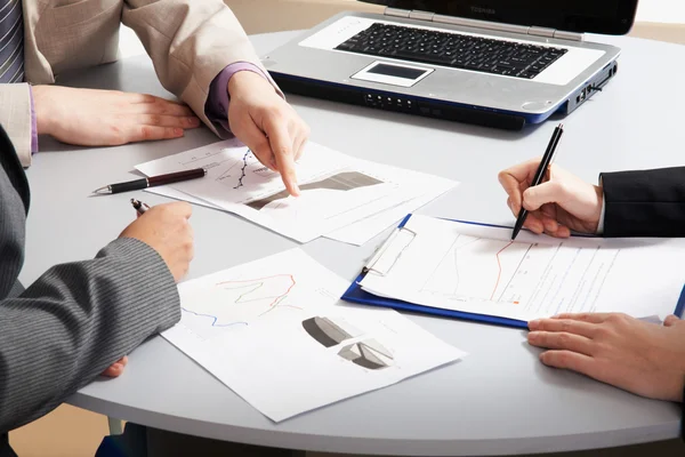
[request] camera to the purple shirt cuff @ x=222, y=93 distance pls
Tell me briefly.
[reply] Roughly 1.49 m.
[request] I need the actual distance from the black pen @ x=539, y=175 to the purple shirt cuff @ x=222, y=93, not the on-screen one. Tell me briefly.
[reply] 0.41 m
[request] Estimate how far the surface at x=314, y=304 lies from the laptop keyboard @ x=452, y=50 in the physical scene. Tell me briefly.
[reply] It comes to 0.56 m.
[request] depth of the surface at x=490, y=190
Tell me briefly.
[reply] Approximately 1.33 m.
